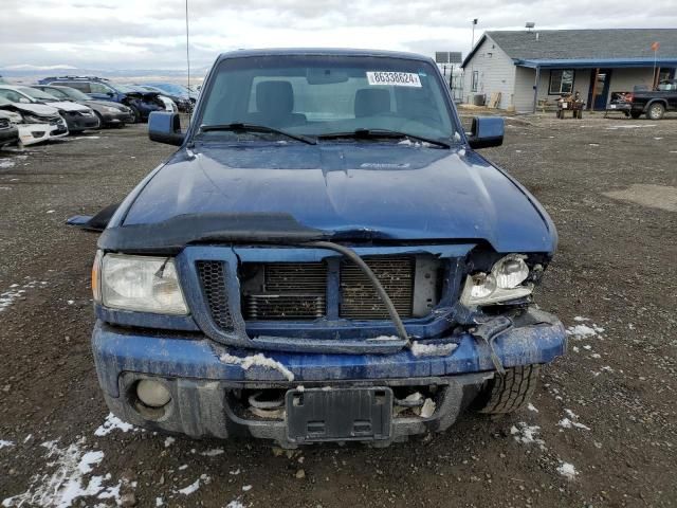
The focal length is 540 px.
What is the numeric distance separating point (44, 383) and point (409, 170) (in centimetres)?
226

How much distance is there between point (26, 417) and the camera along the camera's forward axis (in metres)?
2.63

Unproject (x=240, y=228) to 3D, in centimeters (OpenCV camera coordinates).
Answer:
(-33, -9, 185)

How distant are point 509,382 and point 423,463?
53 centimetres

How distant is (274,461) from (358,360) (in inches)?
31.2

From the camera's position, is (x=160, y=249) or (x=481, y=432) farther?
(x=481, y=432)

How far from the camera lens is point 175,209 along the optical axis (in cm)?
207

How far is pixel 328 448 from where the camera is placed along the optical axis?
7.96 ft

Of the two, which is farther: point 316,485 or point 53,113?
point 53,113

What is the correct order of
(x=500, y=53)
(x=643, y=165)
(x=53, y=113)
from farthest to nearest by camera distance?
(x=500, y=53)
(x=53, y=113)
(x=643, y=165)

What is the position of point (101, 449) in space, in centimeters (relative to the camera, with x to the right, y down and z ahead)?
(-106, 88, 242)

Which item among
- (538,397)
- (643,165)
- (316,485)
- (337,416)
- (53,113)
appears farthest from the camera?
(53,113)

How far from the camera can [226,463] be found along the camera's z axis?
7.66 ft

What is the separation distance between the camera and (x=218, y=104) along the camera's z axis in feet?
10.9

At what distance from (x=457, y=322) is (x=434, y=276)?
19 centimetres

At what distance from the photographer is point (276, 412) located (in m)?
1.97

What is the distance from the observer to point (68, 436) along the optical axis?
250cm

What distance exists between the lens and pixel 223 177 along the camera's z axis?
2.36 metres

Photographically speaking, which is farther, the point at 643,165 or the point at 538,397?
the point at 643,165

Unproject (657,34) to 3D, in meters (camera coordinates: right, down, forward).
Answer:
(19.87, -13.67, 33.59)

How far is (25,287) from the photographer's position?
4309mm

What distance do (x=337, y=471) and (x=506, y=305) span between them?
100 cm

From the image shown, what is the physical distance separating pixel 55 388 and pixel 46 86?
18.0m
